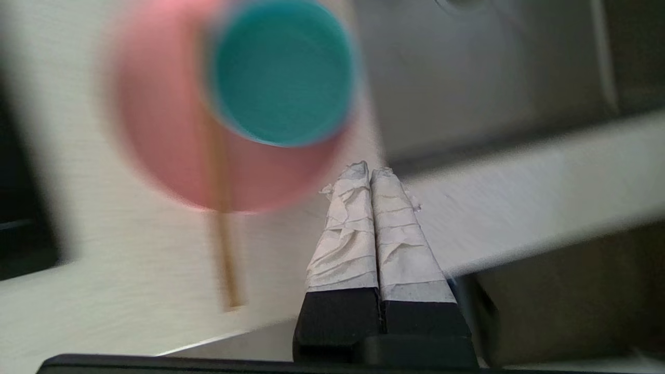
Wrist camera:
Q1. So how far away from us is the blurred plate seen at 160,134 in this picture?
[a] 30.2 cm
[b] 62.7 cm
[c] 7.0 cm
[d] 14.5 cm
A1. a

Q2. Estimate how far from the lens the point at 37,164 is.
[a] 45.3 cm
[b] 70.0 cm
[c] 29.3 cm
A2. c

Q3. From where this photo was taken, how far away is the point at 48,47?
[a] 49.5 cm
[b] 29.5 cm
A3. b

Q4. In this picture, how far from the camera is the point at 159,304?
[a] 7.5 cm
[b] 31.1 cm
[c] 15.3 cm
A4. b

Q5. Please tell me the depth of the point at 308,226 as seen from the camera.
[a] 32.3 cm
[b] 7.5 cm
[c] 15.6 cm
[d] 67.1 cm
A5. a

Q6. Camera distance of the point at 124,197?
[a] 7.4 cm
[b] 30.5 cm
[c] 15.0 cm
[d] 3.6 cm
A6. b

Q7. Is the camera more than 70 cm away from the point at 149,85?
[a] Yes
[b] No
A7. b

